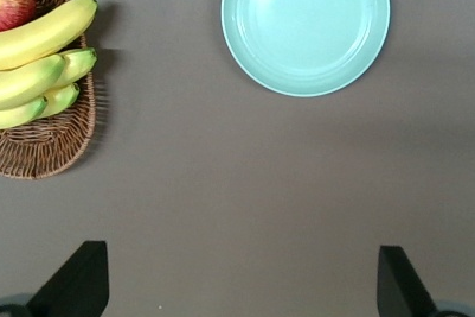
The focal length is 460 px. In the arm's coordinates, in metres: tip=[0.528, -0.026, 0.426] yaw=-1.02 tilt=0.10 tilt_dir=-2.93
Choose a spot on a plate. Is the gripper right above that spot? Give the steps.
Plate: pixel (305, 8)
Going straight down, the gripper lands at: (275, 88)
Gap right in the picture: about 0.038 m
Gap up in the picture: about 0.094 m
Picture right, in the arm's axes = (cos(yaw), sin(yaw)) = (cos(-1.02), sin(-1.02)) = (0.523, -0.852)
Picture up, in the arm's axes = (-sin(yaw), cos(yaw)) = (0.852, 0.523)
Move = gap right * picture right + gap up * picture up = 0.038 * (0.523, -0.852) + 0.094 * (0.852, 0.523) = (0.100, 0.017) m
Goal = tip + move = (0.528, -0.026) + (0.100, 0.017) = (0.628, -0.009) m
Distance to move = sqrt(0.100^2 + 0.017^2) = 0.101 m
Lined up (within 0.02 m)? 0.101 >= 0.02, so no
